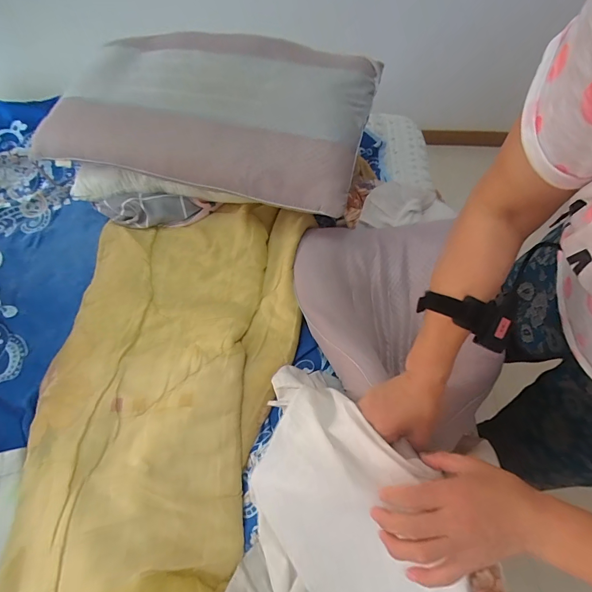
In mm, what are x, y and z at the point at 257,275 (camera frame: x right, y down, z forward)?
(-81, -43, 739)

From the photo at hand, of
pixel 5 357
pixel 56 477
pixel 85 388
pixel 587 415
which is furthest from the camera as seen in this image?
pixel 5 357

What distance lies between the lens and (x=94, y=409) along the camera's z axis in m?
0.60

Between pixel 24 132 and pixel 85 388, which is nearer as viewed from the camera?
pixel 85 388

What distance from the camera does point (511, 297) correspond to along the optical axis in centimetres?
40.9

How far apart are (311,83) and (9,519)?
0.89 metres

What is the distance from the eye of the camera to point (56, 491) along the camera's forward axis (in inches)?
21.34

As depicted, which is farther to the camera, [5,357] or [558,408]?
[5,357]

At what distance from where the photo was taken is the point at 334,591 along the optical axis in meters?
0.42

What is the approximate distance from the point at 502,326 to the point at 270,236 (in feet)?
1.66

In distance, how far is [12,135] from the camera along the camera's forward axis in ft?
3.27

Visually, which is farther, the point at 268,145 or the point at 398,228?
the point at 398,228

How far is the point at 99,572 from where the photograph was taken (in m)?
0.47

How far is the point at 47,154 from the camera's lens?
0.72m

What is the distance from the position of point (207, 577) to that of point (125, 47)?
1.02 m

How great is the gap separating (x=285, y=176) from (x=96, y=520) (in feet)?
2.00

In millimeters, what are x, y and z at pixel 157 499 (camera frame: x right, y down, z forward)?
(-210, 308, 534)

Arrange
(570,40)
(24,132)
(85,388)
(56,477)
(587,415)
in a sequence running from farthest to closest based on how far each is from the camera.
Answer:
(24,132) → (85,388) → (56,477) → (587,415) → (570,40)

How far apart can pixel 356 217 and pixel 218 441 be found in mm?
554

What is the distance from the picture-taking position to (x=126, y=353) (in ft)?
2.14

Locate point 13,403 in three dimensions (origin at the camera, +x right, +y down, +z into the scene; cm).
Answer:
(-52.5, 19.9, 65.6)

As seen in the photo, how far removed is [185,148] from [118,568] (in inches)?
26.89

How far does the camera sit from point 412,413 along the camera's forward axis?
0.41 m
